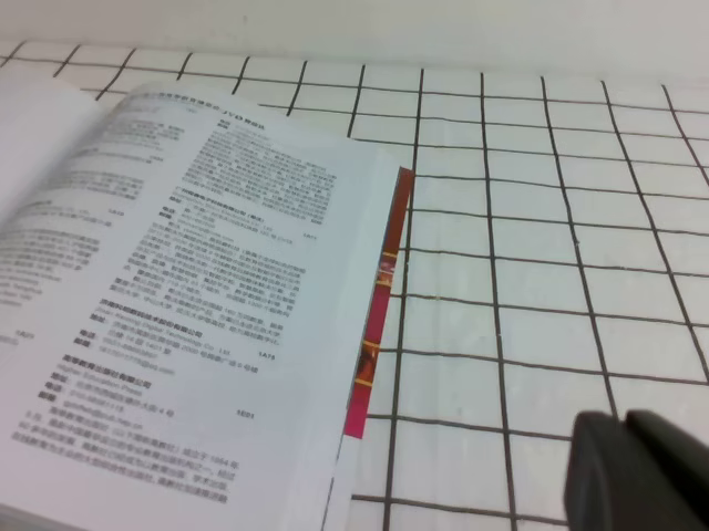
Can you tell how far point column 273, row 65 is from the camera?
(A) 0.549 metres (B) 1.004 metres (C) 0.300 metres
(A)
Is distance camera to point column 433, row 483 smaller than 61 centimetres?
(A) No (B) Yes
(B)
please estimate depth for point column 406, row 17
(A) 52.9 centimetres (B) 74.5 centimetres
(A)
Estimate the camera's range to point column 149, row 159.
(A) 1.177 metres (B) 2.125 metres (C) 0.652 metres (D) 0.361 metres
(D)
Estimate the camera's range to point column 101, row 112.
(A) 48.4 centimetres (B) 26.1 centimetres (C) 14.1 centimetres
(A)
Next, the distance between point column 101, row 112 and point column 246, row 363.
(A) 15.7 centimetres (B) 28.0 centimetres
(B)
